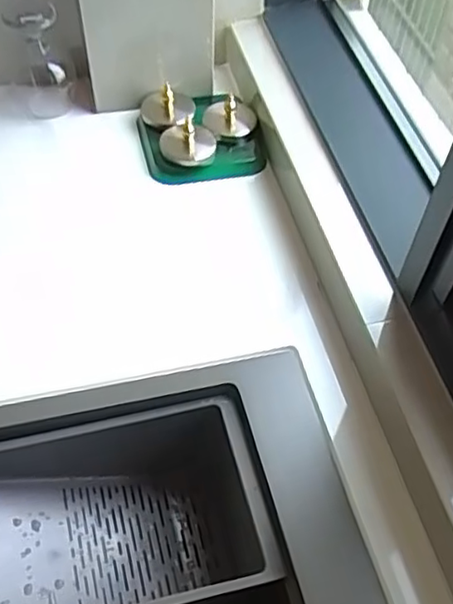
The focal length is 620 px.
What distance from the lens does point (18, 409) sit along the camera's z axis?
0.59 metres

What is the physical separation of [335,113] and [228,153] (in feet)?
1.32

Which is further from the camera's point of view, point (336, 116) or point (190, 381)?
point (336, 116)

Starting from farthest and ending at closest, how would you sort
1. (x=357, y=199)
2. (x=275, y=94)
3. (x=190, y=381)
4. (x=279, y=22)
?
1. (x=357, y=199)
2. (x=275, y=94)
3. (x=279, y=22)
4. (x=190, y=381)

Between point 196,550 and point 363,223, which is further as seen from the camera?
point 363,223

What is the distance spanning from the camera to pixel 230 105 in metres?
0.87

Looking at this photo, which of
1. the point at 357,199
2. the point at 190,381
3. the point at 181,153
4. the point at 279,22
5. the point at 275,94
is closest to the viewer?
the point at 190,381

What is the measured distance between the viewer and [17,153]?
0.83 metres

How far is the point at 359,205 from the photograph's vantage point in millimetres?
1316

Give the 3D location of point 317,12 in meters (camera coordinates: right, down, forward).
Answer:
(0.134, -0.410, 0.985)

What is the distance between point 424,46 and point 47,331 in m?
0.84

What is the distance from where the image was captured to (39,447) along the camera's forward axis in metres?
0.60

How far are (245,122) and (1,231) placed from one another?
35.7cm

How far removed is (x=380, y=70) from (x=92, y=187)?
0.58 metres

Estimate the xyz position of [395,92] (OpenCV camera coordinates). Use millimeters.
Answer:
(297, -356, 1157)

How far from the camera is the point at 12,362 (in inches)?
30.24

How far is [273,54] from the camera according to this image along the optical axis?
1.03 m

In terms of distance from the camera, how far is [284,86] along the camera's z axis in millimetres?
1087

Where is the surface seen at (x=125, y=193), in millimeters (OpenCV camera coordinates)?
(-126, -129, 814)

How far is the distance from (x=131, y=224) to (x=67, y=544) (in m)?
0.41

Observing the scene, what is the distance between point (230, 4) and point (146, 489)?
27.48 inches

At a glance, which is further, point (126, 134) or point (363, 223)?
point (363, 223)

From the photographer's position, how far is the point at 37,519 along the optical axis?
24.27 inches
